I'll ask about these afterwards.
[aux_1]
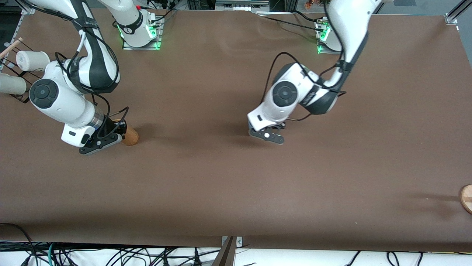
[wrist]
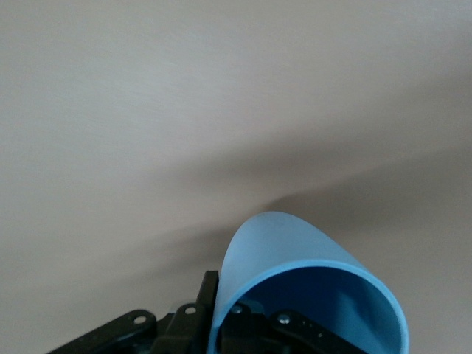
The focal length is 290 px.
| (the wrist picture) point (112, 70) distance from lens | 0.237 m. |
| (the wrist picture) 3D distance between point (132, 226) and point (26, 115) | 0.130 m. |
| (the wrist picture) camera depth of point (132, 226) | 0.266 m. |
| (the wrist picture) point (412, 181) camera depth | 0.276 m. |
